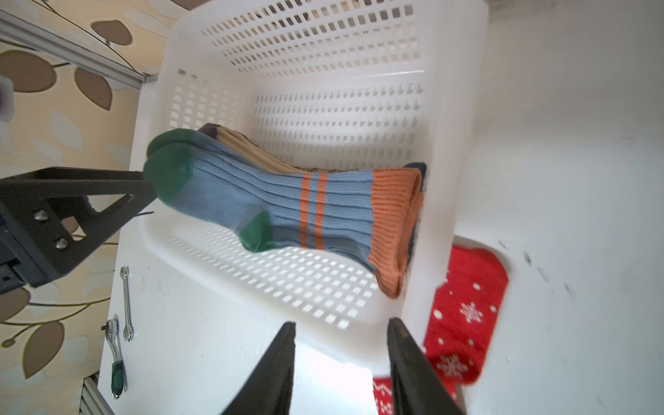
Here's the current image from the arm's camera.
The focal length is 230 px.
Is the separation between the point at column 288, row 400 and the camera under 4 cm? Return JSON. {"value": false}
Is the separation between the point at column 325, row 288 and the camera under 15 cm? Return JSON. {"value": false}
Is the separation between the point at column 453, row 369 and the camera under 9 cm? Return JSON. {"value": false}
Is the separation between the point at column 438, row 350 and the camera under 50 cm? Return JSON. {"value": true}
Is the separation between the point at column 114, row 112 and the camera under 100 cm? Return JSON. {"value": true}
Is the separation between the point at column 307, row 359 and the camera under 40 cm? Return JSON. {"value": true}
